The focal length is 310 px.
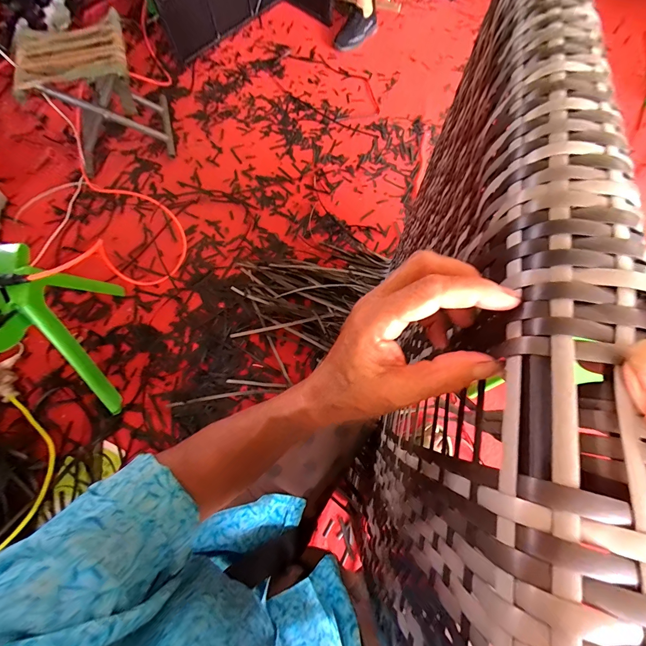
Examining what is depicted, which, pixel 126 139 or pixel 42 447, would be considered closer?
pixel 42 447

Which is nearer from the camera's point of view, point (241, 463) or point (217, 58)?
point (241, 463)

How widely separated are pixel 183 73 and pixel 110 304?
3.169 ft

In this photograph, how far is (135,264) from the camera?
3.162ft

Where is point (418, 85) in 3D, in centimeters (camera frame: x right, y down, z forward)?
(37.5, -92.7, 117.9)

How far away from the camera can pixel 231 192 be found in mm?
1028

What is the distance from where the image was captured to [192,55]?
1230 millimetres

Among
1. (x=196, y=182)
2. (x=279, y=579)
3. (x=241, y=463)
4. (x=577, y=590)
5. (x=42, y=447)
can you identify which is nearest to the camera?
(x=577, y=590)

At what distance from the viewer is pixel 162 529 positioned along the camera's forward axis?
23.8 cm

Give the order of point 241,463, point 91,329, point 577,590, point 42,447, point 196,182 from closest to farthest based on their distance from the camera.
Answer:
point 577,590, point 241,463, point 42,447, point 91,329, point 196,182

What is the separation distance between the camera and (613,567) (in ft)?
0.354

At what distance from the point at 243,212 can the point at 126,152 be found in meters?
0.521

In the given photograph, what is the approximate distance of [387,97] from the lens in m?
1.161

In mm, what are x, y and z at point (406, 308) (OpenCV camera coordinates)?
(43, -8, 158)

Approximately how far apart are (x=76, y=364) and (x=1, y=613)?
720 millimetres

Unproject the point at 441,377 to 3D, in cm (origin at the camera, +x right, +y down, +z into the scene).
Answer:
(6.3, 2.8, 16.1)

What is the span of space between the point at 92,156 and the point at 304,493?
125.8cm

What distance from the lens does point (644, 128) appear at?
1.071 metres

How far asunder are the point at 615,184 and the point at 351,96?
129.5 centimetres

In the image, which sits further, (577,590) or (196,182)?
(196,182)

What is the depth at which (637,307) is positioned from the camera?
0.457ft

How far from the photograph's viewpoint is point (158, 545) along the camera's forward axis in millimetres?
233

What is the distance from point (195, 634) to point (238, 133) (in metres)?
1.298
